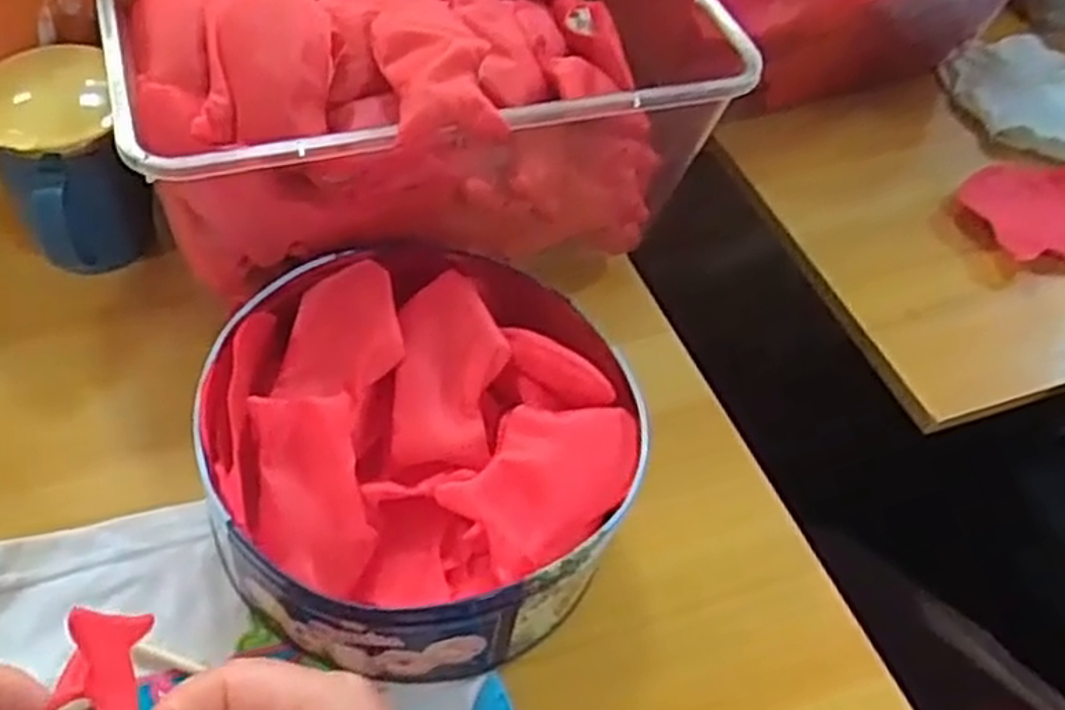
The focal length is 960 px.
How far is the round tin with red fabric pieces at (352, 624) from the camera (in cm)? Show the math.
Endpoints: (195, 460), (648, 460)
Physical size ≈ 21.4 cm
Size in pixels = 648 - 195 = 453 px
Depth = focal length · physical size / size in pixels = 960 · 21.4 / 453 = 45.4 cm
